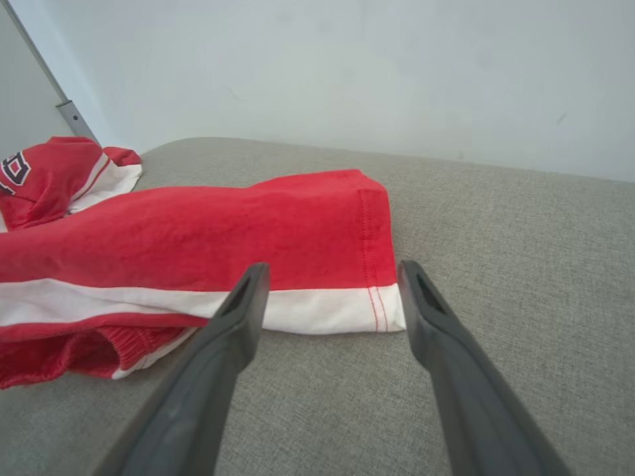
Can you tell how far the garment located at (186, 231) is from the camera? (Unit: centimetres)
17.7 cm

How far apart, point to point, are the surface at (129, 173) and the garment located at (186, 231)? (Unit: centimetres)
31.3 cm

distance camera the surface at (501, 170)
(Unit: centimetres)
30.6 cm

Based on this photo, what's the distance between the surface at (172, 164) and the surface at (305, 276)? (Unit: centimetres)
33.2 cm

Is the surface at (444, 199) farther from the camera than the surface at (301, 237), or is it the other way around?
The surface at (444, 199)

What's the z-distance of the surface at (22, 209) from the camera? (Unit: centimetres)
34.6 cm

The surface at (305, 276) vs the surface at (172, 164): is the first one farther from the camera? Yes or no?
No

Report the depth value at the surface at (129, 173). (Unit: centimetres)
42.8 cm

